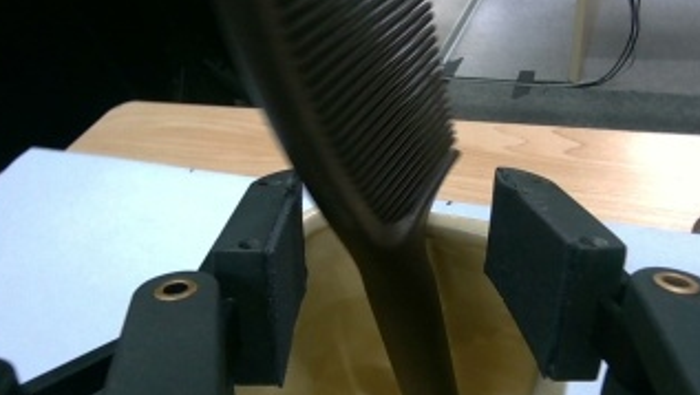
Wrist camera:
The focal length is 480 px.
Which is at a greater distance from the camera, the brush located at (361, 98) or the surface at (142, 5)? surface at (142, 5)
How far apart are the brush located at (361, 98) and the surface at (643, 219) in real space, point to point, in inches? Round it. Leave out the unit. 10
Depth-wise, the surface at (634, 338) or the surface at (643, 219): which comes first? surface at (634, 338)
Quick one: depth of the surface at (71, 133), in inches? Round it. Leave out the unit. 46
